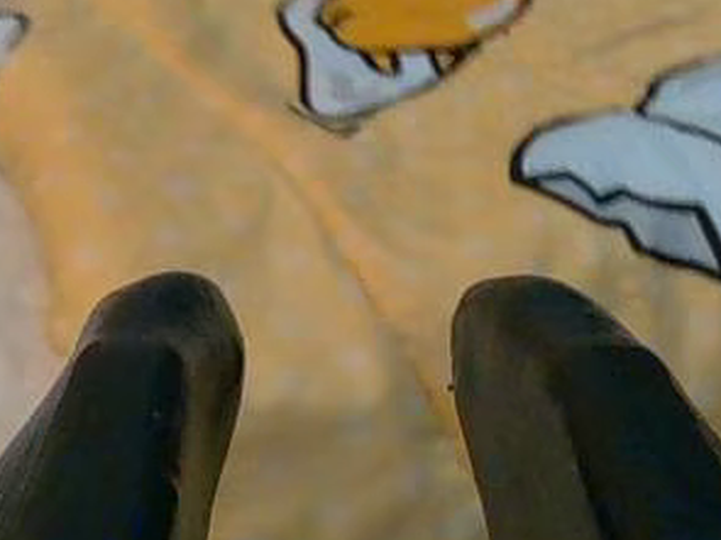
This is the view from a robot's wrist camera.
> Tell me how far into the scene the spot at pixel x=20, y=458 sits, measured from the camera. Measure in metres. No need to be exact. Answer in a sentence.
The depth of the spot at pixel x=20, y=458 is 0.07 m.
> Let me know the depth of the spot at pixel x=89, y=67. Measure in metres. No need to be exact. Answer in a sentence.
From the lens, the spot at pixel x=89, y=67 is about 0.43 m away.
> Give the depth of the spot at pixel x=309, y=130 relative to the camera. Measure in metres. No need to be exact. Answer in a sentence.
The distance from the camera to the spot at pixel x=309, y=130 is 0.41 m.
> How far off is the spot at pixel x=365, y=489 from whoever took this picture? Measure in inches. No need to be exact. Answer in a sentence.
In this image, the depth of the spot at pixel x=365, y=489 is roughly 12 in.
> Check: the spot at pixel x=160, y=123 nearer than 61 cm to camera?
yes
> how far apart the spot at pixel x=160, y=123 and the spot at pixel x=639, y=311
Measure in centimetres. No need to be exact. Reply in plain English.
Straight-line distance, the spot at pixel x=160, y=123 to the spot at pixel x=639, y=311: 20 cm.
